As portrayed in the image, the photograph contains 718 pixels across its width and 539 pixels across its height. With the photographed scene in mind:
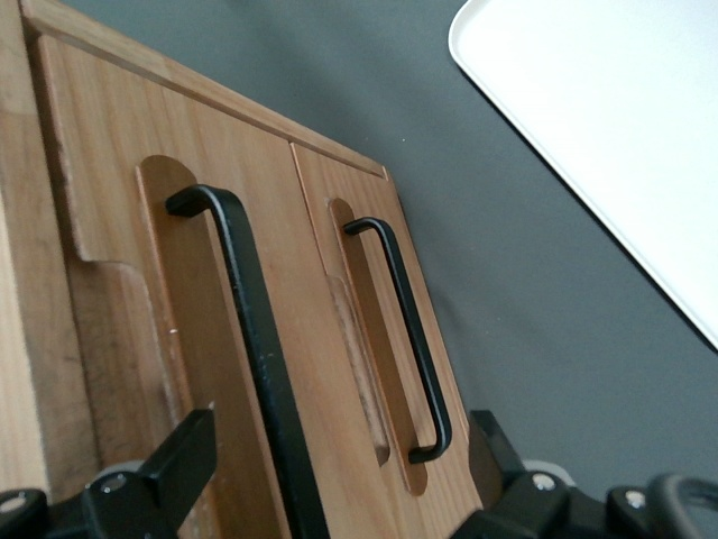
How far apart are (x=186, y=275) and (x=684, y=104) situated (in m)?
0.371

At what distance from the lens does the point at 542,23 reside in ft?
1.207

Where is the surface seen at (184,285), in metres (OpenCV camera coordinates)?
(-0.073, 0.006, 0.174)

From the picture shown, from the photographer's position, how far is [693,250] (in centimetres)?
32.4

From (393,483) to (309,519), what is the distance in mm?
125

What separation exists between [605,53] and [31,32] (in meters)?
0.381

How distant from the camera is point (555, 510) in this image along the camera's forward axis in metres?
0.085

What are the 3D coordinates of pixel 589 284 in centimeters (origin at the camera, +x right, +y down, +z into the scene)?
(18.8, 1.2, 35.9)

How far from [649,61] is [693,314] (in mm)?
199

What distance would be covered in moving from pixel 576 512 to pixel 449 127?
0.372 m

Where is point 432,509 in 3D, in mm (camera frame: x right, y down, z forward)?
(47, 164, 295)

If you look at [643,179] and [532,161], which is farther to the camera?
[532,161]

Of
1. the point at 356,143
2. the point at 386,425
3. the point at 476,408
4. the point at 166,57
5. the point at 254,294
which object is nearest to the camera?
the point at 254,294

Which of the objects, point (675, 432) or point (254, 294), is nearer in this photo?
point (254, 294)

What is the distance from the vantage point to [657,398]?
338 millimetres

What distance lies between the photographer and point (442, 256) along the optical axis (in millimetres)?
418

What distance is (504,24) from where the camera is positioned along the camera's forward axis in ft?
1.254

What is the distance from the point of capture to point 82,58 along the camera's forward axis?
6.78 inches

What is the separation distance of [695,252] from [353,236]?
258 millimetres

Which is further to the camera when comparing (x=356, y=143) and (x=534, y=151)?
(x=356, y=143)

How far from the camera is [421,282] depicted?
0.417 metres

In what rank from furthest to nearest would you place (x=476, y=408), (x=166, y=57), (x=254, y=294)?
(x=476, y=408) → (x=166, y=57) → (x=254, y=294)

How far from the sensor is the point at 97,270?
0.500 ft
